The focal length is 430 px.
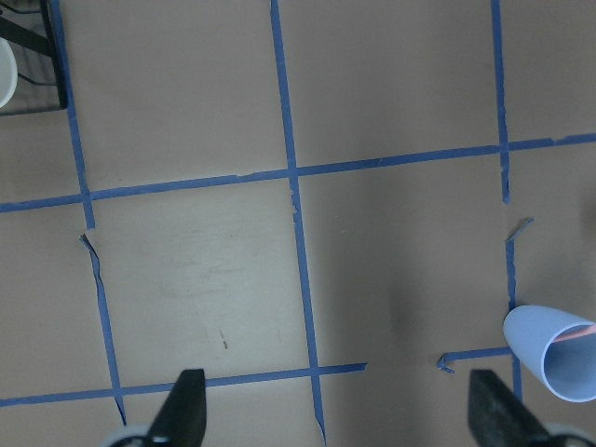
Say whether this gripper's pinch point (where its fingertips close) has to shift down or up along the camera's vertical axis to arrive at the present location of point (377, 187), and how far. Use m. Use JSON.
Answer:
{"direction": "up", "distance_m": 0.100}

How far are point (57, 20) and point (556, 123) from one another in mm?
566

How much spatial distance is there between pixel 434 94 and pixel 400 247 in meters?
0.175

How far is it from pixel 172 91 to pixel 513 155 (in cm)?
39.0

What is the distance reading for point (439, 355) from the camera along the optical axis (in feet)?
1.682

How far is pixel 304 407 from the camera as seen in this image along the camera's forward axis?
1.709 feet

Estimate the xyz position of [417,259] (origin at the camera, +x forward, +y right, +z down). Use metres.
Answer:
(0.501, 0.136, 0.039)

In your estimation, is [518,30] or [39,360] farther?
[39,360]

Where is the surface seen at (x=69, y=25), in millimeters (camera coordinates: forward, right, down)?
(475, -255, -221)

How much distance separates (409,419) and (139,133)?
0.462 meters

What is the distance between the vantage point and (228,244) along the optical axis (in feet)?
1.642

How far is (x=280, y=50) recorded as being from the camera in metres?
0.477

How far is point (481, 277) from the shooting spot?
0.503 metres

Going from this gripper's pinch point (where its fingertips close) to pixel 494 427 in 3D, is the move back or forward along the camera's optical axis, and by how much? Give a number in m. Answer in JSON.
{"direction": "back", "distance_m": 0.034}

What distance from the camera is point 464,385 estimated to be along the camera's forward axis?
517mm

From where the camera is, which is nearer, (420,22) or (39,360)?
(420,22)

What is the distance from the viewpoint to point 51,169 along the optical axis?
19.37 inches

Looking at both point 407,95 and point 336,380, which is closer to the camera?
point 407,95

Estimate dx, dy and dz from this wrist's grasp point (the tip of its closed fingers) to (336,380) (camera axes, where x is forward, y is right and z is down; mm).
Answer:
(357, 31, 128)

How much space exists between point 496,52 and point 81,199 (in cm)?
49.5

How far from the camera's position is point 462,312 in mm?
507

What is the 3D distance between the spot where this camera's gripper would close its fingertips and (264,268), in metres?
0.347

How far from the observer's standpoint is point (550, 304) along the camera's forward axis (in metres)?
0.506

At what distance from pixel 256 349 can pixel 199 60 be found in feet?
1.110

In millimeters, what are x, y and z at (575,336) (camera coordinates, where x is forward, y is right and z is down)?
(459, 293, 119)
